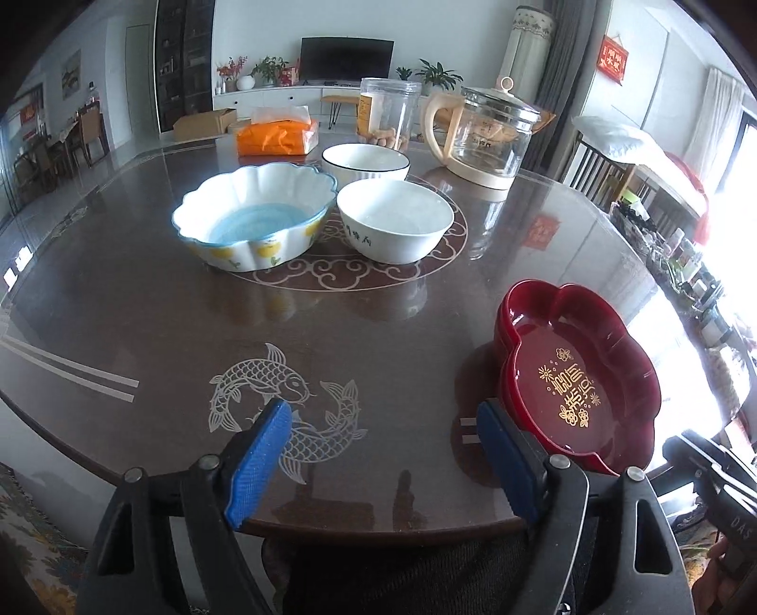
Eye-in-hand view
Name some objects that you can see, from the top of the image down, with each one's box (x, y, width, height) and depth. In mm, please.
- glass teapot: [422, 77, 118, 113], 399 mm
- clear plastic jar: [357, 78, 65, 73], 420 mm
- cardboard box: [173, 109, 64, 33], 1863 mm
- orange tissue pack: [236, 119, 82, 37], 425 mm
- white bowl: [322, 143, 88, 47], 360 mm
- white bowl: [172, 162, 164, 110], 295 mm
- white bowl: [337, 178, 117, 86], 298 mm

